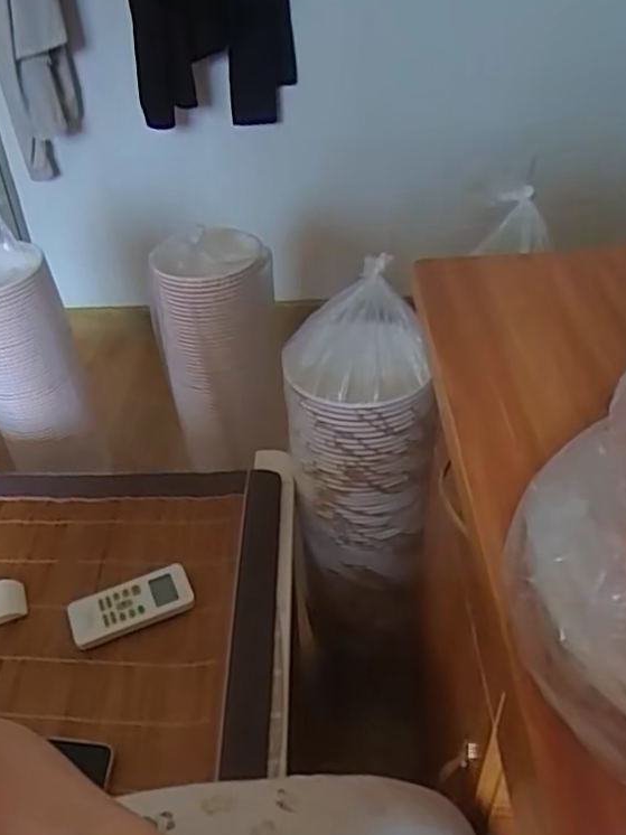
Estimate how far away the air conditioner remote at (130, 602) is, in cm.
75.9
